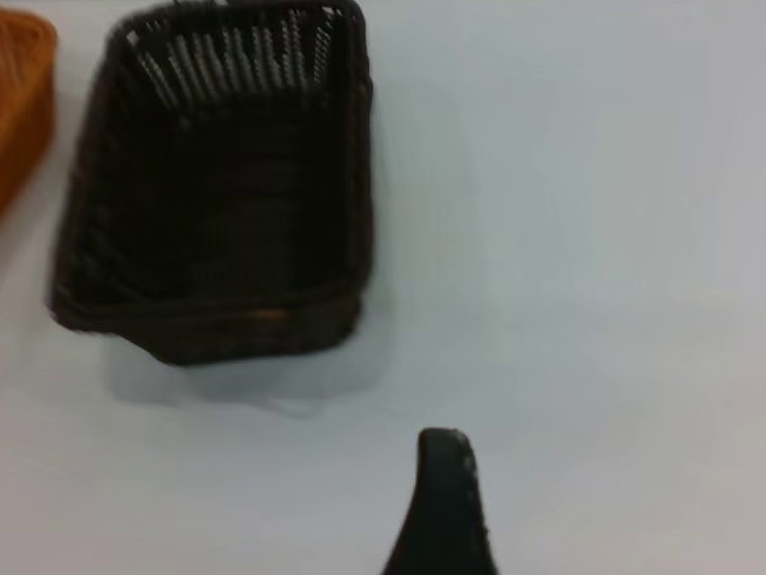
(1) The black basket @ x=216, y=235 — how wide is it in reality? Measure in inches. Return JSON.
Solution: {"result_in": 7.4}
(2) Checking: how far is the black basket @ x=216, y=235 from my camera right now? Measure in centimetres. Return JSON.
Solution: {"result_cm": 59.4}
